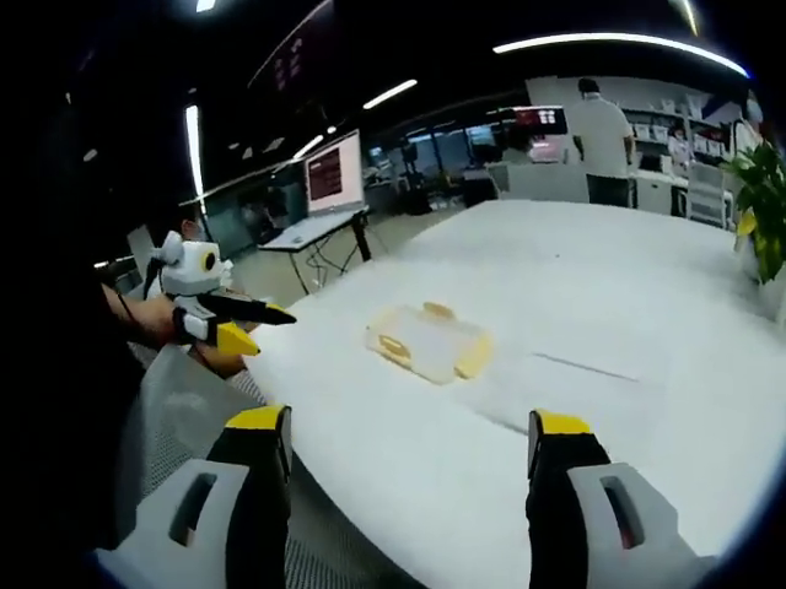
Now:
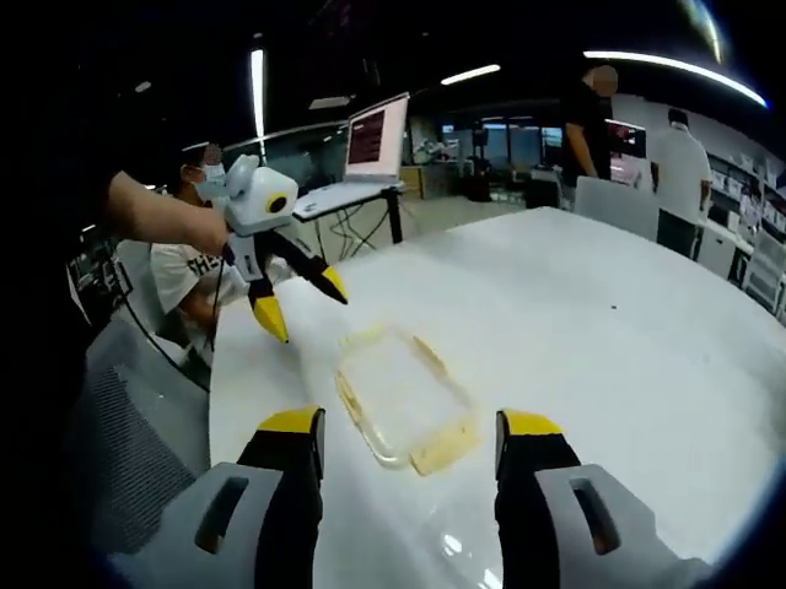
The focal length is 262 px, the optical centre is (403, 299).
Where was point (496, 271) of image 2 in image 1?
[462, 256]
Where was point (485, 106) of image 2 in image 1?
[409, 121]
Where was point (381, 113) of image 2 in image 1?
[336, 150]
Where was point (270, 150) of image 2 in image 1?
[212, 206]
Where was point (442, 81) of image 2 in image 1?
[364, 106]
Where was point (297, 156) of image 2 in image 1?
[241, 206]
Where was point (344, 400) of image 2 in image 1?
[390, 356]
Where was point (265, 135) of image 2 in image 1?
[205, 192]
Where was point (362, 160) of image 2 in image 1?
[326, 194]
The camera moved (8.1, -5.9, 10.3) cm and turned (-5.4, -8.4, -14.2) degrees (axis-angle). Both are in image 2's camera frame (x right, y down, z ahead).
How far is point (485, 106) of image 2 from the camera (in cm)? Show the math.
In image 1: (409, 121)
Lens distortion: too large to triangulate
Depth by eye ≈ 389.2 cm
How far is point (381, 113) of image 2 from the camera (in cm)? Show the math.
In image 1: (336, 150)
Lens distortion: too large to triangulate
Depth by eye ≈ 58.8 cm
